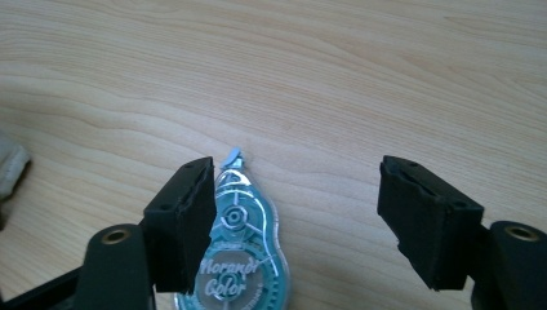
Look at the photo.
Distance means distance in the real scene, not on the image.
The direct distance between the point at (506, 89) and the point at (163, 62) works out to 23.7 centimetres.
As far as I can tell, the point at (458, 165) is 15.6 centimetres from the camera.
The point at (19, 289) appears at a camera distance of 13.5 centimetres.
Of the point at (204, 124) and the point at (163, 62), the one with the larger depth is the point at (163, 62).
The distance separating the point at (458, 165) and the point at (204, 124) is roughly 15.1 centimetres.
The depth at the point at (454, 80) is 18.5 centimetres.
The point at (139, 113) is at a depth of 18.6 centimetres.
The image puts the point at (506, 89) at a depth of 17.9 centimetres.
